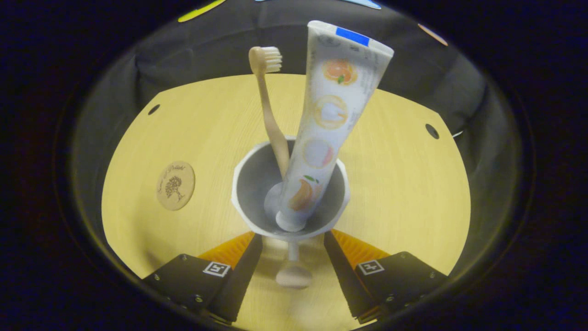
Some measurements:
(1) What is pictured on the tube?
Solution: The tube has pictures of round, fruit-like shapes in orange, yellow and pink.
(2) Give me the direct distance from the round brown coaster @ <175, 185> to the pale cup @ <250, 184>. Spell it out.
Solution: Seventeen centimetres.
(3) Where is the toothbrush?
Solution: In the cup, next to the tube
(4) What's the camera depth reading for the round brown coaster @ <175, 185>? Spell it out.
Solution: Eighteen centimetres.
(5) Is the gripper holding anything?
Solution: No, its jaws are open, with nothing gripped between them.
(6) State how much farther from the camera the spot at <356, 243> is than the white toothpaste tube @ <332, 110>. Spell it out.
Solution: Five centimetres.
